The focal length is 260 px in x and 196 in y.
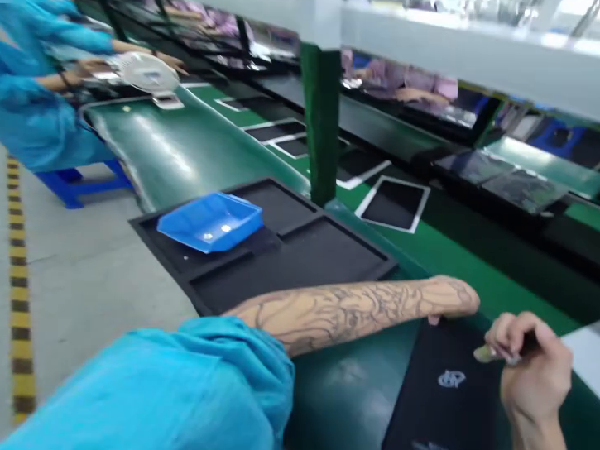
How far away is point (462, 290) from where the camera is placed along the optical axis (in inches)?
11.77

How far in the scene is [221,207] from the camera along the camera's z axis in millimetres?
622

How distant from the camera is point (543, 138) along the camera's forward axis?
1.80 meters

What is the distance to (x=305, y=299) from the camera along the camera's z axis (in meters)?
0.25

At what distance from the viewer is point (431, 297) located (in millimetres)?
280

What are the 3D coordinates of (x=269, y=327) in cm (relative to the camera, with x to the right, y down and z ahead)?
(-1.8, 10.4, 22.8)

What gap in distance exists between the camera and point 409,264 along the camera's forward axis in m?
0.47

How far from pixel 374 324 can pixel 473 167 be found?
724 millimetres

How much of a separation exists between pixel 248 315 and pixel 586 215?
870 millimetres

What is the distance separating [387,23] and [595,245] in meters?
0.77

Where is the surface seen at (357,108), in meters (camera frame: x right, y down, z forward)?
(0.278, -0.763, 1.180)

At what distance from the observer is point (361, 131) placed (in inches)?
48.82

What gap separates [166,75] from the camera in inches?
41.00

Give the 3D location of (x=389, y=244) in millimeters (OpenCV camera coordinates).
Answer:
(185, 55, 513)

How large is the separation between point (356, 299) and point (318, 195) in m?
0.37

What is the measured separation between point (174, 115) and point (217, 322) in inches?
45.28

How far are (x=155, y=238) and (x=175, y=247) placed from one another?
0.145ft

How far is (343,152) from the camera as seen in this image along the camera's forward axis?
2.580 ft
